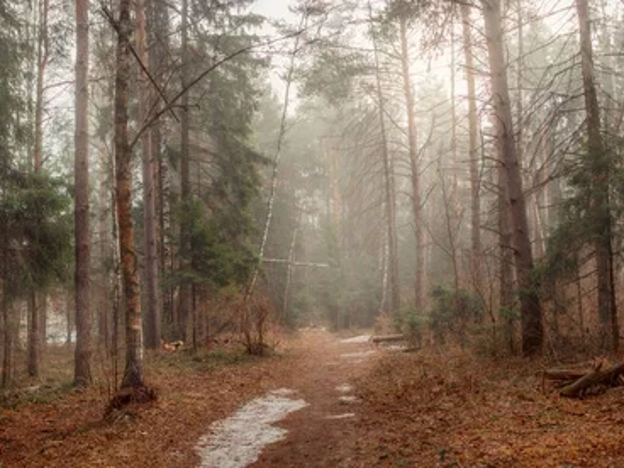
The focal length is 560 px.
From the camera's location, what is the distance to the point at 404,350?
1600 centimetres

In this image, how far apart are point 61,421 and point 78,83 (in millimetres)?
7001

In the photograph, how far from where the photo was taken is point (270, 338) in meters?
19.4

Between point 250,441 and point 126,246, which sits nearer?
point 250,441

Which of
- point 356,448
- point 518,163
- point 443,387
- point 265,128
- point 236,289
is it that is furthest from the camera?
point 265,128

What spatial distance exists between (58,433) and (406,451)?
5.07 m

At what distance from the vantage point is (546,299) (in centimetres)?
994

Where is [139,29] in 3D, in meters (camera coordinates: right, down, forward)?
(-4.47, -5.32, 14.73)

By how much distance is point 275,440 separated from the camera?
7.17m

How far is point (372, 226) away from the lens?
35.0 m

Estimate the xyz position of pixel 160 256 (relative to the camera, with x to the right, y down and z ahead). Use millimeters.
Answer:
(-5220, 788, 19513)

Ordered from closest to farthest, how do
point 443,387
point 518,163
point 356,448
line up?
point 356,448
point 443,387
point 518,163

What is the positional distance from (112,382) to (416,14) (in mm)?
9597

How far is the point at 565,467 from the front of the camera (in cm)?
429

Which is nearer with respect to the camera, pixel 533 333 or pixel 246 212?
pixel 533 333

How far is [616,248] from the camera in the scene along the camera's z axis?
353 inches

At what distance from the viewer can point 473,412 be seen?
6.92 m

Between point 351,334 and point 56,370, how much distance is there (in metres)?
16.0

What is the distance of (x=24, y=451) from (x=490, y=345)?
26.7 feet

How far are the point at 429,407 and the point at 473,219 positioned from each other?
9528 mm

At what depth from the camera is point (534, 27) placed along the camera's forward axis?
2314 cm

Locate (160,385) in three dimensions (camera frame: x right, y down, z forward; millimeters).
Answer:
(-2998, 3005, 11205)

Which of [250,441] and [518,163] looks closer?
[250,441]
